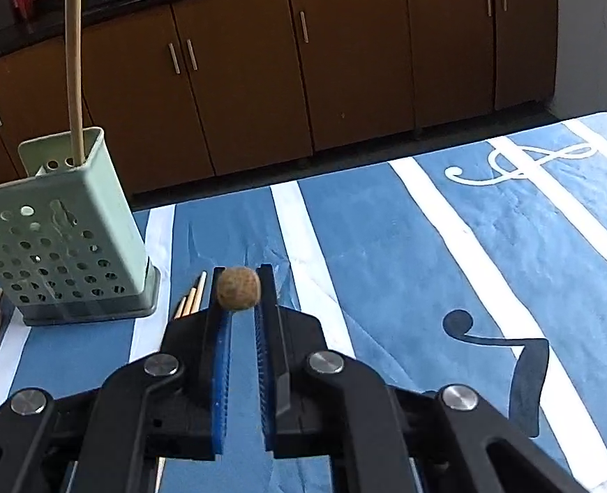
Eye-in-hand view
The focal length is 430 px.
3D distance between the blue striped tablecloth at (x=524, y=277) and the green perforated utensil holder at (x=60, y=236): 0.35 metres
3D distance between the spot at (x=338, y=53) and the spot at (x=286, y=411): 1.48 metres
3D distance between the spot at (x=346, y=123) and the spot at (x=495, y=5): 0.77 metres
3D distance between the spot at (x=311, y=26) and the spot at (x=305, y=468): 1.37 metres
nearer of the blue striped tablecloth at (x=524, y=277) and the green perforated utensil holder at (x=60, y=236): the green perforated utensil holder
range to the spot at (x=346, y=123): 1.57 metres
